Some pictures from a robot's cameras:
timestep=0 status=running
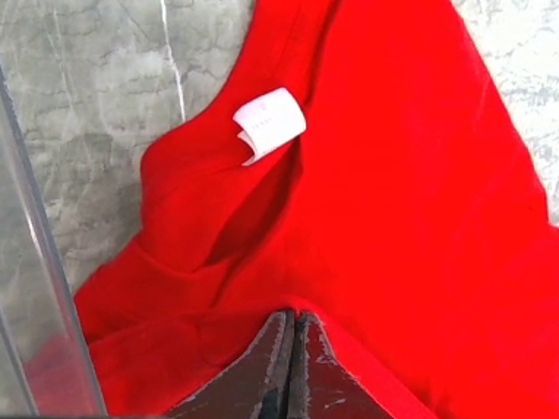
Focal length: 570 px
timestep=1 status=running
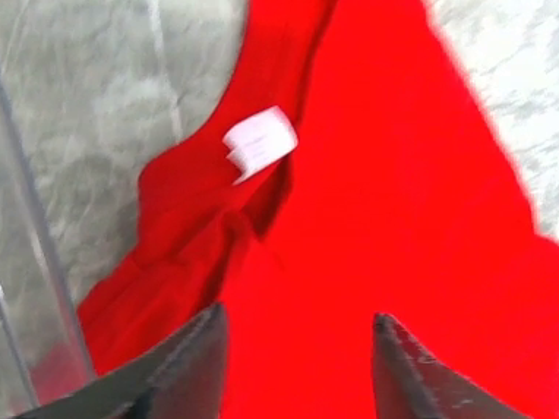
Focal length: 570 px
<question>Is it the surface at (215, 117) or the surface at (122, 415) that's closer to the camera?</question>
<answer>the surface at (122, 415)</answer>
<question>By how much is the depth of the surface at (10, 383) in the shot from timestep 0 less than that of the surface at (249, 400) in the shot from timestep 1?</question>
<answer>0.041 meters</answer>
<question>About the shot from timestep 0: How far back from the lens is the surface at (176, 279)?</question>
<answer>0.216 meters</answer>
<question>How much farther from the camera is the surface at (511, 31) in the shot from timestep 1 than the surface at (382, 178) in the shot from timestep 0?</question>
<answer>0.051 meters</answer>
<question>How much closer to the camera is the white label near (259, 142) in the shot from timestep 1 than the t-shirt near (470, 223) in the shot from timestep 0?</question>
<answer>0.073 meters</answer>
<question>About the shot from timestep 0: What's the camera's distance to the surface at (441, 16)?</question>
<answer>0.250 meters</answer>
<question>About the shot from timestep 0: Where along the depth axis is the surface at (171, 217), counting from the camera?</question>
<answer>0.211 meters</answer>
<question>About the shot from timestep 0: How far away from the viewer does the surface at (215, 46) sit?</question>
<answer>0.222 meters</answer>
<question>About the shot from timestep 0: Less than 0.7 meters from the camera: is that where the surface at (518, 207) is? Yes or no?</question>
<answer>yes</answer>
